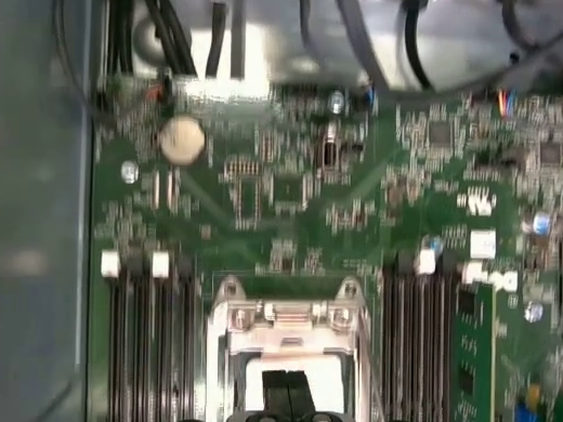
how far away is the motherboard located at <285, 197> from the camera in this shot 7.9 inches
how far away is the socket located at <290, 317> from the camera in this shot 7.6 inches
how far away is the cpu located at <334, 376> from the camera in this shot 7.6 inches
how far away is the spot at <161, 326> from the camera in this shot 7.4 inches
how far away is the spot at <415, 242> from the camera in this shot 8.2 inches
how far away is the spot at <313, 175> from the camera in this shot 8.0 inches
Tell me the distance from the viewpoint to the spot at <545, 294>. 8.5 inches
